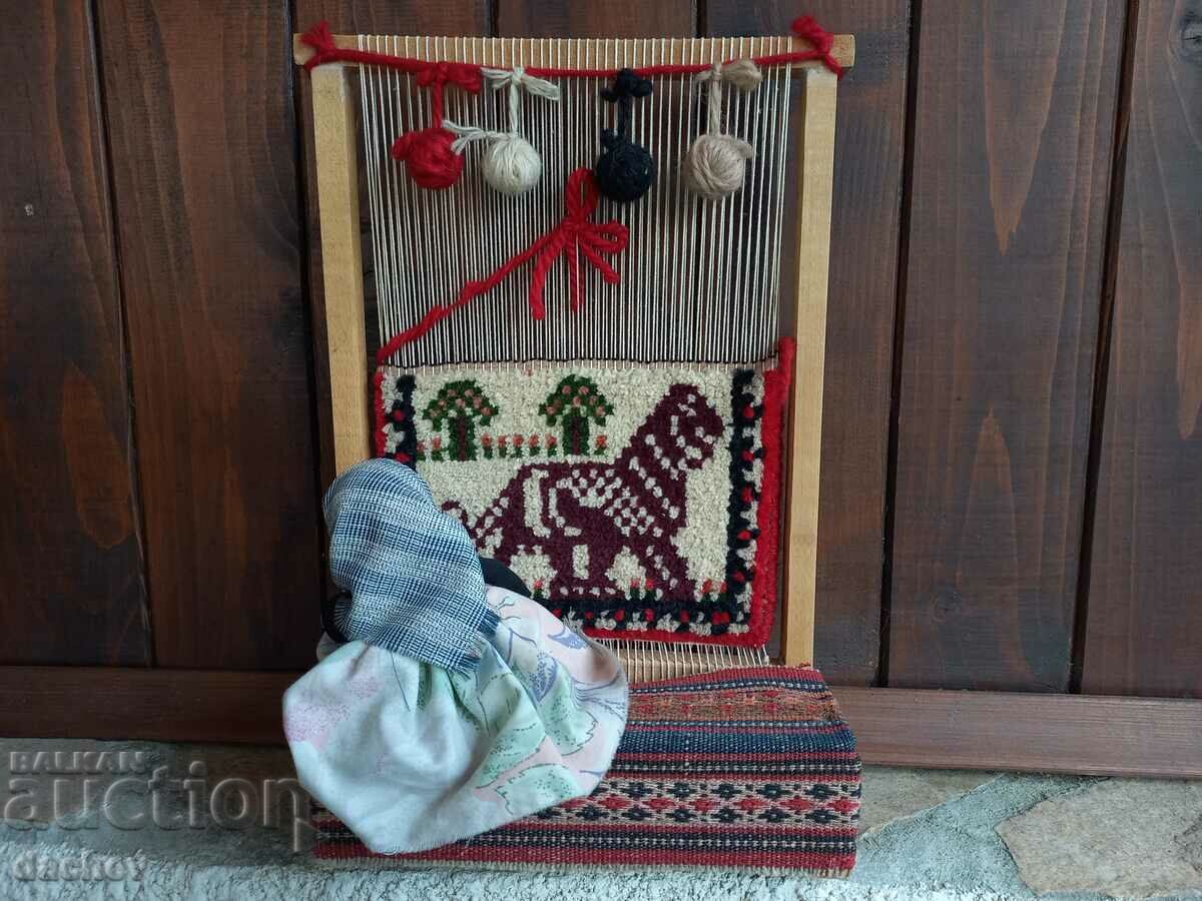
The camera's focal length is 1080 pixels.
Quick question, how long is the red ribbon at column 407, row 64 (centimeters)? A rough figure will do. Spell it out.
twenty-four centimetres
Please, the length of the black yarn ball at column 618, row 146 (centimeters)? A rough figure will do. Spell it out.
six centimetres
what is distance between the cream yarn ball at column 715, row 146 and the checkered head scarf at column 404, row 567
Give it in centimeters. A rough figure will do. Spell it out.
twenty-three centimetres
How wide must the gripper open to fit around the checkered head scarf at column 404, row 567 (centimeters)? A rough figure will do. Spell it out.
six centimetres
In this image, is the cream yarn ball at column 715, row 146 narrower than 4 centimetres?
yes
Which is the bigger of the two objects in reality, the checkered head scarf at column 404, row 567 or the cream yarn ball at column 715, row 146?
the checkered head scarf
